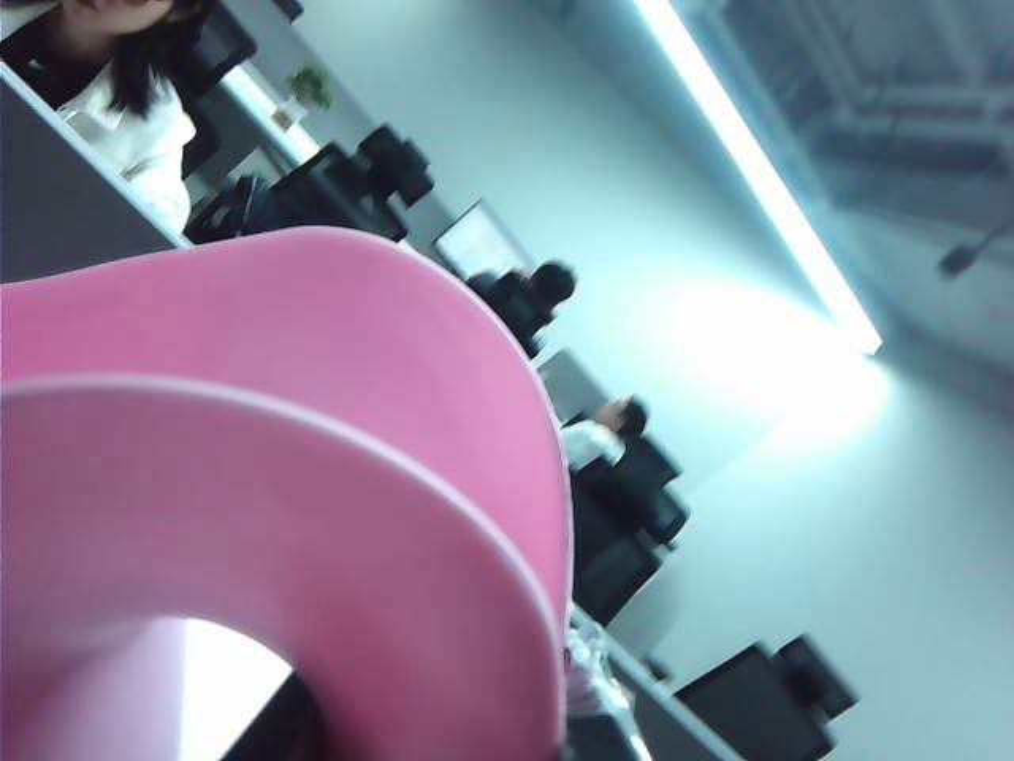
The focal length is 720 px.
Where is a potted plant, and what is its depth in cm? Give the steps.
Location: (308, 86)
Endpoints: (278, 106), (327, 82)
Size in pixels = √((327 − 278)² + (106 − 82)²) = 55 px
Actual size ≈ 23.5 cm
Depth = focal length × actual size / size in pixels = 720 × 23.5 / 55 = 307.6 cm
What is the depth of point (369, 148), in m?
2.664
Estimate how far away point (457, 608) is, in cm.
8.4
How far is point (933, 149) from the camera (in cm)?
324.7
